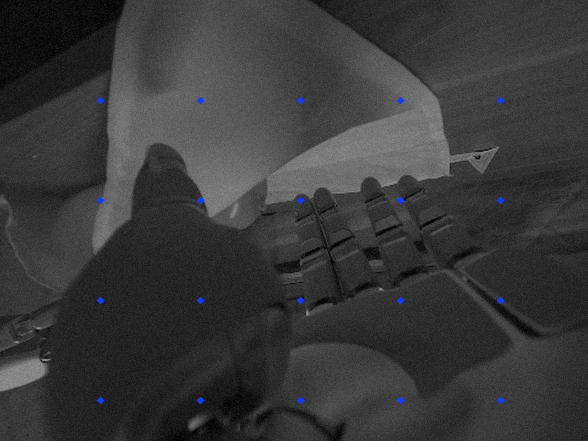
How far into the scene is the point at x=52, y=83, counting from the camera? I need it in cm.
16.8 centimeters.
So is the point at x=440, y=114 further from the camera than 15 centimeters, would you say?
Yes.
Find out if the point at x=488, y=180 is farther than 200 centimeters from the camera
No.
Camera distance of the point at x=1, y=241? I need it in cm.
72.4 centimeters.
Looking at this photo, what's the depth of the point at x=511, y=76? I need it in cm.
16.9 centimeters.
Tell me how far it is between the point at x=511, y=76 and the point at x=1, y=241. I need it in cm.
101.0 centimeters.
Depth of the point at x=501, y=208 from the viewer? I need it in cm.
63.6 centimeters.
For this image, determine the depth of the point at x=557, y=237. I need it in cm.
57.3 centimeters.
